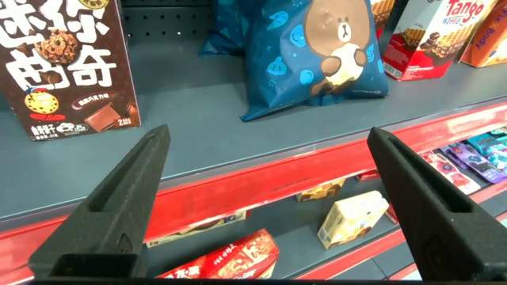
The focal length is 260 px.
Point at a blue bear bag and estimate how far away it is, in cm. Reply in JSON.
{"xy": [318, 55], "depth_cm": 26.0}
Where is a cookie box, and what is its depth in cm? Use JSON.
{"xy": [64, 64], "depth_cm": 19.2}
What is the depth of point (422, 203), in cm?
8.3
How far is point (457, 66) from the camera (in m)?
0.45
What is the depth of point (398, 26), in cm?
36.5
